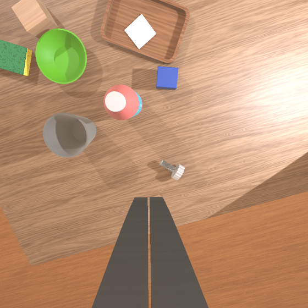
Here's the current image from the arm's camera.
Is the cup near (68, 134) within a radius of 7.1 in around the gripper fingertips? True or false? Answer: False
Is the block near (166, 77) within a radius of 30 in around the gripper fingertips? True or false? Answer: True
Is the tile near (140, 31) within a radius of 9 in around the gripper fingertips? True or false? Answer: False
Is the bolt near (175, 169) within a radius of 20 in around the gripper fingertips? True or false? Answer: True
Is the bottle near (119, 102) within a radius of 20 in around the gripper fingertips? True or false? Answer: True
